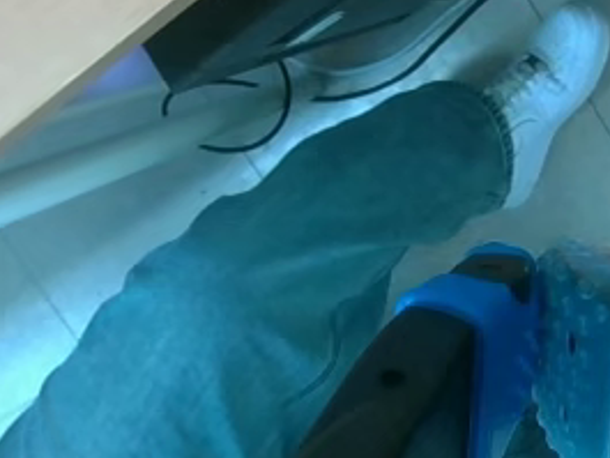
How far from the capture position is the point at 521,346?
0.392ft

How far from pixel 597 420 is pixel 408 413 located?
0.04 m

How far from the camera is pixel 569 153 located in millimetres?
1130

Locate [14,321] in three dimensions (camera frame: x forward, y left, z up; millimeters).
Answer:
(1562, 464, -151)

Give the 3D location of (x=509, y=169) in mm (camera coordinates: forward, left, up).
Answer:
(1045, -241, 70)

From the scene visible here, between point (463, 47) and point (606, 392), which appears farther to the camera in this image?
point (463, 47)

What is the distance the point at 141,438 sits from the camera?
2.514 ft

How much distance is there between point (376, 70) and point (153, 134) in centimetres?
38.8

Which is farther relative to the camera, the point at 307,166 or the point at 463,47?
the point at 463,47

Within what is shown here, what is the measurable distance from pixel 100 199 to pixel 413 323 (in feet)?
4.45

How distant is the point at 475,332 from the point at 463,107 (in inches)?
36.54

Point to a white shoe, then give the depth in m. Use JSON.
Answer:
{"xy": [558, 65], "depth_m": 1.029}

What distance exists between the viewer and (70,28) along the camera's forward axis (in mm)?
494

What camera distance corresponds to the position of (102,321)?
798mm

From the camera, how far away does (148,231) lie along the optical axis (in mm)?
1402

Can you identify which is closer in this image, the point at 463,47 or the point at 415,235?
the point at 415,235

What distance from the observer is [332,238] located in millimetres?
849

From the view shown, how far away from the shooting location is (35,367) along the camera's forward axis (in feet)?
5.17
